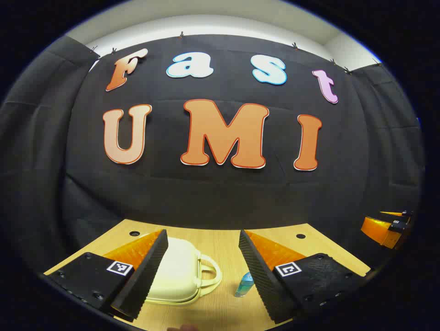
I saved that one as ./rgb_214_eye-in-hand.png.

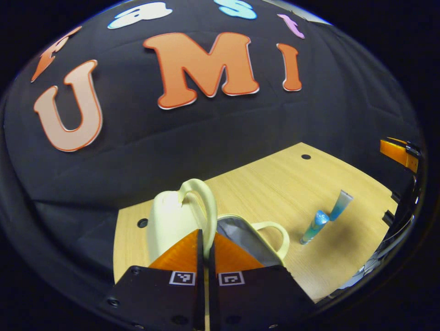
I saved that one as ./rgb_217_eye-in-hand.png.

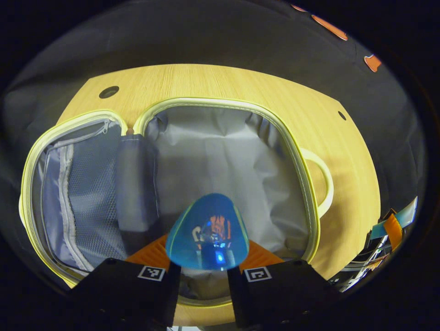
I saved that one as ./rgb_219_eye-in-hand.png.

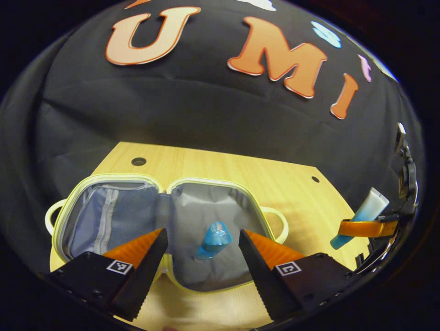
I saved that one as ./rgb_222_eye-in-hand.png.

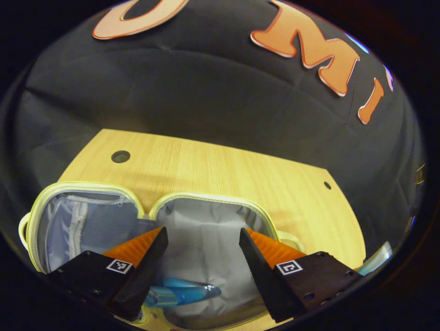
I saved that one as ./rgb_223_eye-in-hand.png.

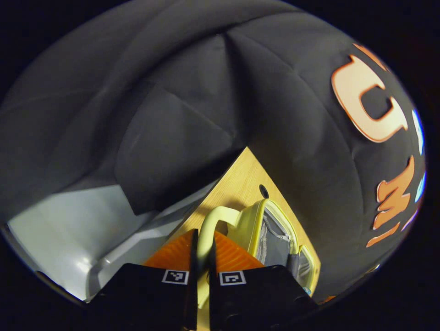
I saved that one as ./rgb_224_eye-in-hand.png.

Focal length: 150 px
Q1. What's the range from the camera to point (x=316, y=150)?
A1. 440 millimetres

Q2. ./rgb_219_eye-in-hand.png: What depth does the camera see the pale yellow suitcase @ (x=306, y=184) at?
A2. 184 millimetres

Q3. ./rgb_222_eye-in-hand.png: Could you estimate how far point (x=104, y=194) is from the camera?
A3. 279 millimetres

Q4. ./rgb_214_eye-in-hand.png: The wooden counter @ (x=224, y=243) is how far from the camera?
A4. 636 millimetres

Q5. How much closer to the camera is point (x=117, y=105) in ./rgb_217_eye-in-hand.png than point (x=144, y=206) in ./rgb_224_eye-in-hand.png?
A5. 396 millimetres

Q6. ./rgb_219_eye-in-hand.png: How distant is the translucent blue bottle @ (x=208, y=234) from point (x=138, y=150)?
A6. 128 millimetres

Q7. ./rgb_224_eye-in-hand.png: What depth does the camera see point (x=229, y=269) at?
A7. 72 millimetres

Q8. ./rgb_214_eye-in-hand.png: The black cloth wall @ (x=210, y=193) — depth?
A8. 679 millimetres

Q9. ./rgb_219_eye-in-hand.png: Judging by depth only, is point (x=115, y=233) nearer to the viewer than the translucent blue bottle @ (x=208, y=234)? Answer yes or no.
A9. no

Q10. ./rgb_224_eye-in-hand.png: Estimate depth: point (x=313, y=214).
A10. 561 millimetres

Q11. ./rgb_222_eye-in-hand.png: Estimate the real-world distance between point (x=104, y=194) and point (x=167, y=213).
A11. 187 millimetres

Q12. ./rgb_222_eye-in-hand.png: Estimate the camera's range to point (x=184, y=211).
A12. 348 millimetres

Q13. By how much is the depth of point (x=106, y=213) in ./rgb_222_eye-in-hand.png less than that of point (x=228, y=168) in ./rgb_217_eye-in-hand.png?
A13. 435 millimetres

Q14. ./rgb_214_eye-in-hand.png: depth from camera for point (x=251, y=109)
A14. 597 millimetres

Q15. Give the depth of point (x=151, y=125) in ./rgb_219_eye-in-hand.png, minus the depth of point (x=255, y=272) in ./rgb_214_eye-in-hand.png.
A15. 97 millimetres

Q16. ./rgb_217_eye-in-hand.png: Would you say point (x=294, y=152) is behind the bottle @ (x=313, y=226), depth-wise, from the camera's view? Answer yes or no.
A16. yes

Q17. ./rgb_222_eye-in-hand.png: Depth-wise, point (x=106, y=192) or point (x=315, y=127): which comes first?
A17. point (x=106, y=192)

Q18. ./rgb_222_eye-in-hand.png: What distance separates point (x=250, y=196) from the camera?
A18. 380 millimetres

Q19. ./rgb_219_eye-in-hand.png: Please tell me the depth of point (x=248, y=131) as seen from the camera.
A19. 257 millimetres

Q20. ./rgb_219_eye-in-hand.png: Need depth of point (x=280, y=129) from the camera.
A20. 221 millimetres

